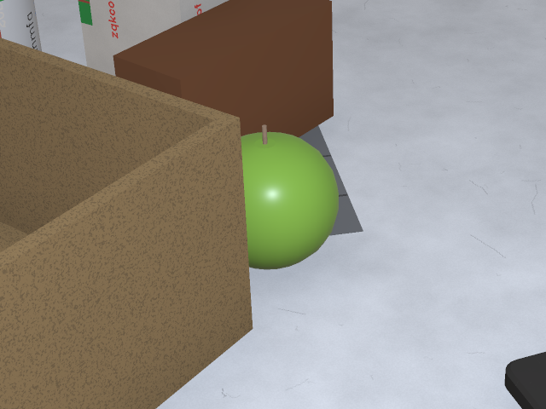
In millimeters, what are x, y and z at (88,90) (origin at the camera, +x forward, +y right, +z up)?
(582, -90, 55)

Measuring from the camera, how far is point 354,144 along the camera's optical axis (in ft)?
2.48

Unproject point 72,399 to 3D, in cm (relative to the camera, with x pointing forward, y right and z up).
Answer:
(50.1, -8.4, -8.2)

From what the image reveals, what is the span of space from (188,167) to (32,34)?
34.6cm

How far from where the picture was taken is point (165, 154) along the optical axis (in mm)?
510

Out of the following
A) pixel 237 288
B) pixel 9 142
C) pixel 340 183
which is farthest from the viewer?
pixel 340 183

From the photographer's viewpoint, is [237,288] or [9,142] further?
[9,142]

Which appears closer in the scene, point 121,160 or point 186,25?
point 121,160

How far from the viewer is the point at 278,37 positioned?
714 mm

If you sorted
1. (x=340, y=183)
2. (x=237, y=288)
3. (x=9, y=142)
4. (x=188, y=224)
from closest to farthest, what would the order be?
(x=188, y=224) → (x=237, y=288) → (x=9, y=142) → (x=340, y=183)

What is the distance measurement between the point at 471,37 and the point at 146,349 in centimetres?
44.8

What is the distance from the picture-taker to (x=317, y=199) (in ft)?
2.00

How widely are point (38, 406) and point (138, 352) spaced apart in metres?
0.06

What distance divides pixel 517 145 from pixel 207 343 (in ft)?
0.90

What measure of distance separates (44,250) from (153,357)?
10.0 cm

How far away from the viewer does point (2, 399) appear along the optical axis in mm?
466

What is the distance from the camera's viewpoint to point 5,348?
1.503 feet

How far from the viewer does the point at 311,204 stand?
606 millimetres

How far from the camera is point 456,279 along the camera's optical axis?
2.061 feet

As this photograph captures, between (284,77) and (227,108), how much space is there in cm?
5.2

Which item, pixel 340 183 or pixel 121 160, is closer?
pixel 121 160

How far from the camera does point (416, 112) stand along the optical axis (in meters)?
0.79

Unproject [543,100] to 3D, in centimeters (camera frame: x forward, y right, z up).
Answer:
(79.5, 18.0, 7.0)
